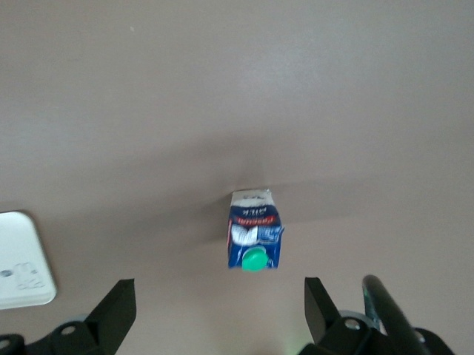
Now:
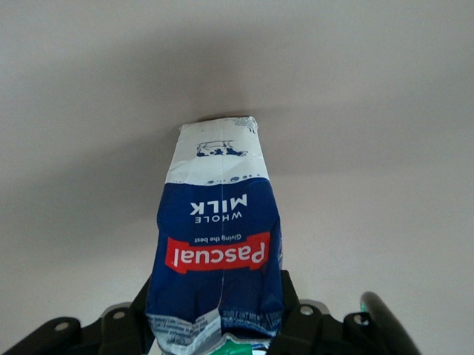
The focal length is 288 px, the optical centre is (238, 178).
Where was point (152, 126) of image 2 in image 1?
[214, 193]
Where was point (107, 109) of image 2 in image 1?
[192, 184]
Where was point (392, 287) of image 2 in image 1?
hidden
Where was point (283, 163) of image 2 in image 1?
[286, 216]
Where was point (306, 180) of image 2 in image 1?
[300, 227]
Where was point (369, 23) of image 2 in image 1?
[324, 145]
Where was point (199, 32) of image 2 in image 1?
[243, 148]
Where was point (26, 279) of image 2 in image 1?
hidden
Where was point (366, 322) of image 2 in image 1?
on the gripper
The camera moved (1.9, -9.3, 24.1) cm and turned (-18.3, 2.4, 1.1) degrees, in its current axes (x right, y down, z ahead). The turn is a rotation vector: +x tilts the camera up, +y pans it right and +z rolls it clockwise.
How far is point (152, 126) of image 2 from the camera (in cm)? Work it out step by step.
Match in image 1: (214, 193)
Lens distortion: small
Corrected for the turn = (214, 193) rotated by (18.3, -2.4, -1.1) degrees = (200, 100)
Disparity in x = 200 - 152 = 48 px
Pixels from centre = 200 - 238 = -38 px
Depth = (focal length * move right - pixels from centre * move ahead) / disparity = (288 * 1.9 - (-38) * 24.1) / 48 = (547.2 - (-915.8)) / 48 = 1463 / 48 = 30.5 cm
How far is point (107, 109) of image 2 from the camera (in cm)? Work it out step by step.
Match in image 1: (192, 184)
Lens distortion: small
Corrected for the turn = (192, 184) rotated by (18.3, -2.4, -1.1) degrees = (176, 90)
Disparity in x = 176 - 107 = 69 px
Pixels from centre = 176 - 238 = -62 px
Depth = (focal length * move right - pixels from centre * move ahead) / disparity = (288 * 1.9 - (-62) * 24.1) / 69 = (547.2 - (-1494.2)) / 69 = 2041.4 / 69 = 29.6 cm
